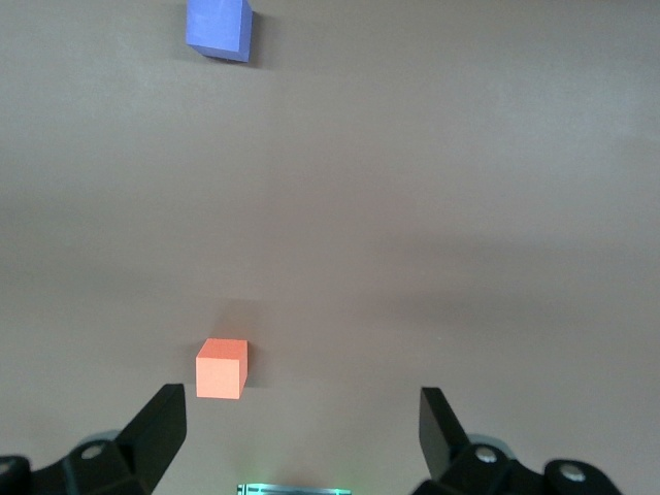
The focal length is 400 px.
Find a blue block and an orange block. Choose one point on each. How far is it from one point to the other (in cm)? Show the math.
Blue block: pixel (219, 30), depth ≈ 44.0 cm
Orange block: pixel (221, 363), depth ≈ 55.0 cm
Gap in the image plane ≈ 40.3 cm
Depth gap = 55.0 − 44.0 = 11.0 cm
Total distance = √(gap in the image plane² + depth gap²) = √(40.3² + 11.0²) = 41.8 cm
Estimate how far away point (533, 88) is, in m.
0.521
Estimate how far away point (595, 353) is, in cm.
62.5
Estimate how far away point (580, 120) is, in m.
0.533
